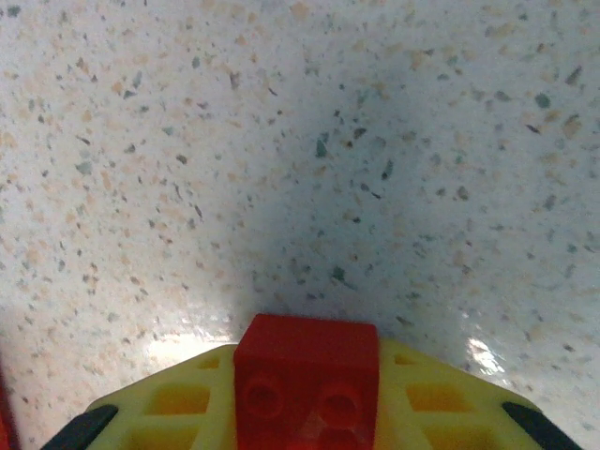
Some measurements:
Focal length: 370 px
### what is distance of the spot at pixel 540,110 to the camera
No need to be exact. Reply in plain English.
The depth of the spot at pixel 540,110 is 3 inches.

### What is the depth value of the spot at pixel 108,217? No need to be exact. Reply in plain English.
The spot at pixel 108,217 appears at a camera distance of 4 inches.

### What's the range from the camera to the spot at pixel 246,43? No need to be exact. Reply in plain English.
Judging by eye, the spot at pixel 246,43 is 3 inches from the camera.

### I want to know how far the spot at pixel 229,270 is from the spot at pixel 246,43. No need to be exact. Reply in plain English.
Taking depth into account, the spot at pixel 229,270 and the spot at pixel 246,43 are 2 inches apart.

